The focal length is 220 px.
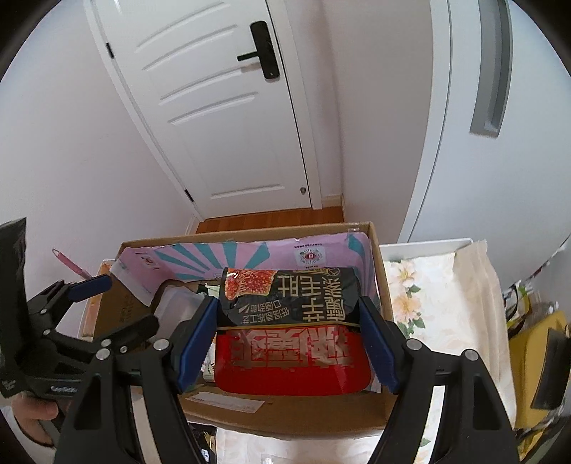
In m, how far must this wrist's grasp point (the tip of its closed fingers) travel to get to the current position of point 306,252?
0.090

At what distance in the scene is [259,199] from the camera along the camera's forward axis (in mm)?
1308

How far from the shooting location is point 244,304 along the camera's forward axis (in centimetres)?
10.3

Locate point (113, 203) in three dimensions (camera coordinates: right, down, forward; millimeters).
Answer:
(-786, -184, 762)

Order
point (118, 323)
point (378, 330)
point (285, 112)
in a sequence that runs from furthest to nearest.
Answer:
point (285, 112) → point (118, 323) → point (378, 330)

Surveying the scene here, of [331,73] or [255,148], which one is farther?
[255,148]

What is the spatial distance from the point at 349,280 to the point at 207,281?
0.224 meters

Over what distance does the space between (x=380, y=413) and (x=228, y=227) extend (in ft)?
4.522

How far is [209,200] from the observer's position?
1327 millimetres

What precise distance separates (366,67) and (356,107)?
18.1 cm

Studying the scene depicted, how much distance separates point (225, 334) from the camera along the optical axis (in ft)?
0.318

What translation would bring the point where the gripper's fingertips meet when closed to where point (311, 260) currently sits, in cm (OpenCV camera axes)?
(2.6, -1.9, 9.4)

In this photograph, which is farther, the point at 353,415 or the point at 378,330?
the point at 353,415

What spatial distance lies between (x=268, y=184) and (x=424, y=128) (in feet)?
3.644

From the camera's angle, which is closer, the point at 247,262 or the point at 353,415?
the point at 353,415

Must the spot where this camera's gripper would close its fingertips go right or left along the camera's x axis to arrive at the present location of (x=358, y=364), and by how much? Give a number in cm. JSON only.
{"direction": "right", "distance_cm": 3.2}

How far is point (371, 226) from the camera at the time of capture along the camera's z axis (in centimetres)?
17.6

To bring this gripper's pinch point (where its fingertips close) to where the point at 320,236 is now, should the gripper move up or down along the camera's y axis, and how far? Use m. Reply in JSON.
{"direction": "up", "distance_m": 0.043}

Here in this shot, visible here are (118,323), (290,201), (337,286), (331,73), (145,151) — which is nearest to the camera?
(337,286)

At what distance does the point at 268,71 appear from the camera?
0.670 meters

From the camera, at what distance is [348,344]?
0.090 m

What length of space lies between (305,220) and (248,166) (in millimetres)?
462

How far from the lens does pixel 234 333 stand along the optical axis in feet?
0.317

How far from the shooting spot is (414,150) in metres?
0.182

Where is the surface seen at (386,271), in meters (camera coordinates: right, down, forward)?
(0.127, 0.035, 0.254)

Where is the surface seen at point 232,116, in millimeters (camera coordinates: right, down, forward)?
(-241, -580, 863)

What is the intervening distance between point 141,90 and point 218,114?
439mm
